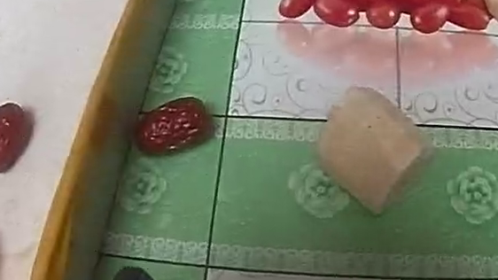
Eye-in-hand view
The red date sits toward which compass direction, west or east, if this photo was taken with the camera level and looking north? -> West.
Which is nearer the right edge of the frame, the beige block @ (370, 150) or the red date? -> The beige block.
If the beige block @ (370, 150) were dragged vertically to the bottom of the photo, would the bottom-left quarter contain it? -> No.
